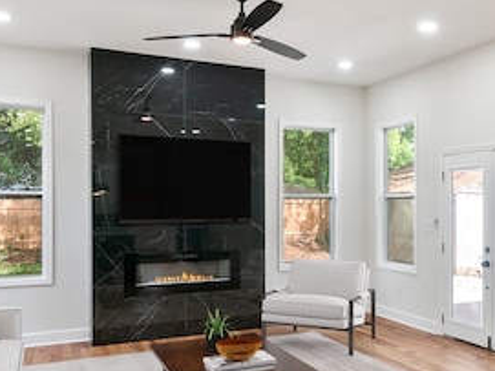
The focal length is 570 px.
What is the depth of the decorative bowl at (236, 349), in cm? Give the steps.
Endpoints: (216, 348), (262, 348)
True span ≈ 28.2 cm
Span in pixels = 262 - 216 = 46 px
Depth = focal length * true span / span in pixels = 570 * 28.2 / 46 = 349.4 cm
